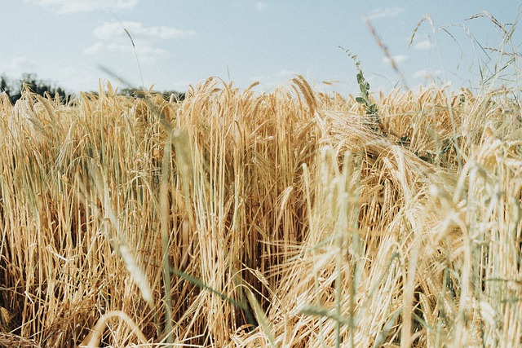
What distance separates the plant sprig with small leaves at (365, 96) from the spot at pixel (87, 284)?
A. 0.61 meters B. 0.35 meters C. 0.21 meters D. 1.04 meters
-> D. 1.04 meters
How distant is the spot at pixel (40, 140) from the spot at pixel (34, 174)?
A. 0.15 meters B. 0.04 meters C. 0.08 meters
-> A. 0.15 meters
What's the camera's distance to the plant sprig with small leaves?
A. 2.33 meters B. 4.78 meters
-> A. 2.33 meters
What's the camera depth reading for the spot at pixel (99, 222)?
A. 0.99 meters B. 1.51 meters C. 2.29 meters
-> C. 2.29 meters
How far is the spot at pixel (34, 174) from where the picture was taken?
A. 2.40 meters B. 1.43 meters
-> A. 2.40 meters
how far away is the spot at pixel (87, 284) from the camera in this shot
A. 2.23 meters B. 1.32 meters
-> A. 2.23 meters
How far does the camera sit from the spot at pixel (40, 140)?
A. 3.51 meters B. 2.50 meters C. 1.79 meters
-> B. 2.50 meters
